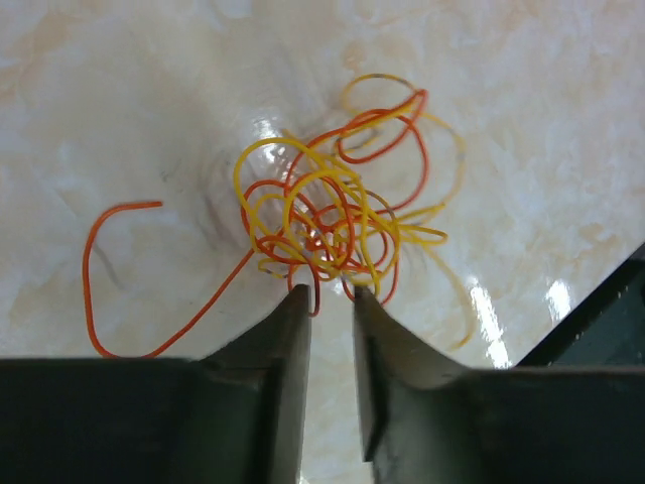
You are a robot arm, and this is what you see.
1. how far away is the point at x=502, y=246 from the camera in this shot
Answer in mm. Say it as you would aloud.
Two hundred thirty-four millimetres.
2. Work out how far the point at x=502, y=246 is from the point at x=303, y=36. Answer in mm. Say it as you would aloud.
One hundred sixty-one millimetres.
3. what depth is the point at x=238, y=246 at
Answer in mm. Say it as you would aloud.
One hundred sixty-one millimetres.
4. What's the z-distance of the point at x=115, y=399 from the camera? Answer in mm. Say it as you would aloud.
Thirty-two millimetres.
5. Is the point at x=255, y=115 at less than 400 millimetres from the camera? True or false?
True.
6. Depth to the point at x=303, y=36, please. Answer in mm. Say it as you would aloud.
One hundred sixty-three millimetres.
